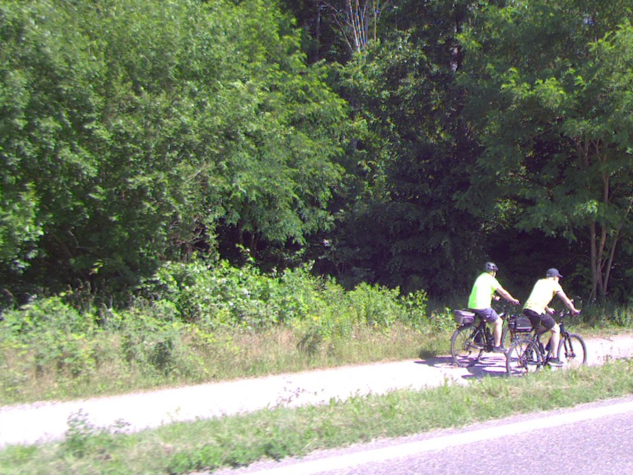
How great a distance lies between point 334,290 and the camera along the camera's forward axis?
14.4 metres

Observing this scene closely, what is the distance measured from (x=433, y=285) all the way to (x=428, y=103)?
595 cm

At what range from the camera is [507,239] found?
1914 centimetres

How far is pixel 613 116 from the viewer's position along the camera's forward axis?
12128 millimetres

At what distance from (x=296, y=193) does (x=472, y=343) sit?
32.7ft

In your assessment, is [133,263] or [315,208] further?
[315,208]

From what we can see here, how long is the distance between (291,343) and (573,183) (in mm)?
8717

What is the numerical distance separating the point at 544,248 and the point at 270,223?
350 inches

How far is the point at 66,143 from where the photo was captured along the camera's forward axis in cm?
1089

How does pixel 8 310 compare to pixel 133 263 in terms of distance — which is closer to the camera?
pixel 8 310

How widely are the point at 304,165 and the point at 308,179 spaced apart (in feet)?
2.29

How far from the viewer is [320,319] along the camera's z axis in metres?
12.5

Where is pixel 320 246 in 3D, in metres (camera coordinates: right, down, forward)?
(0.17, 0.29, 20.70)

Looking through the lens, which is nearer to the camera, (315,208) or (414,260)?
(414,260)

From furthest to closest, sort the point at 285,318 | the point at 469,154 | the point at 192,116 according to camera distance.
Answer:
the point at 469,154 > the point at 285,318 > the point at 192,116

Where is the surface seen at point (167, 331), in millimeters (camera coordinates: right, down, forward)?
(-2229, 1364, 9460)

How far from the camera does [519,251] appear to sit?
18980mm

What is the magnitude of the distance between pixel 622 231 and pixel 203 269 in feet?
37.9

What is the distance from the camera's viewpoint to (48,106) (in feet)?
36.1

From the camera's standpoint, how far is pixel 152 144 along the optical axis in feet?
34.6

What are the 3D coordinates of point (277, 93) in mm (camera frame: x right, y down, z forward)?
(-1099, -4032, 17904)

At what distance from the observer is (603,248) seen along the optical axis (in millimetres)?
16319

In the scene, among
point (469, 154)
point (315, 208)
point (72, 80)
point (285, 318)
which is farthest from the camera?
point (315, 208)
